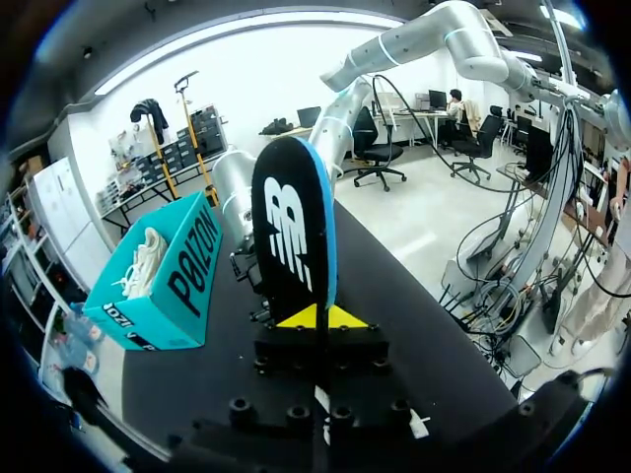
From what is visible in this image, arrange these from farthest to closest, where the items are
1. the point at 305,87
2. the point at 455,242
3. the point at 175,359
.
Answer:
the point at 305,87, the point at 455,242, the point at 175,359

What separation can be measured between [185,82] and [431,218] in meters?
2.81

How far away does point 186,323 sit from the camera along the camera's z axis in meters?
0.28

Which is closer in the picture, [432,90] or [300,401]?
[300,401]

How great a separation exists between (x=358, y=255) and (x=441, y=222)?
1.55m

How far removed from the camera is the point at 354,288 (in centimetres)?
38.1

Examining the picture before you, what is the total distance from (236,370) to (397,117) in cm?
330.2

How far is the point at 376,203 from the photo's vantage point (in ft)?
6.72

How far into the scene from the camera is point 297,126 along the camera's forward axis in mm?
2645

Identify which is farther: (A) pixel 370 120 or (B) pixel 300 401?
(A) pixel 370 120

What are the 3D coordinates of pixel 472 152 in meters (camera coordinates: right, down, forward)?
(2.098, -1.099, 2.129)

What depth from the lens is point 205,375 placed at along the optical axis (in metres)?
0.26

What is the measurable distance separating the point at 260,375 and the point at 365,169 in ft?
8.71

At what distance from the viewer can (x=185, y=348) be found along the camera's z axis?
11.66 inches

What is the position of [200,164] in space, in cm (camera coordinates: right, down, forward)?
(-138.0, -78.8, 202.9)

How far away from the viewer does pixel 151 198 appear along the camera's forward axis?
2351 mm

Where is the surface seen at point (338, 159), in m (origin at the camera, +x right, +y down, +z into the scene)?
(0.044, -0.171, 0.464)

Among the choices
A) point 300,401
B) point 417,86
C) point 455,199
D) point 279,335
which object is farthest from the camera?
point 417,86

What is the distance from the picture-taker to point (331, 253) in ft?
0.35

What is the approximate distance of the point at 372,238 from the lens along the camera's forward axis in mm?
490

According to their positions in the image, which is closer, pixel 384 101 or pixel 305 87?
pixel 305 87

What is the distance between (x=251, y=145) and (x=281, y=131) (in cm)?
56.2

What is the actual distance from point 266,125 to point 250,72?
86.0 centimetres
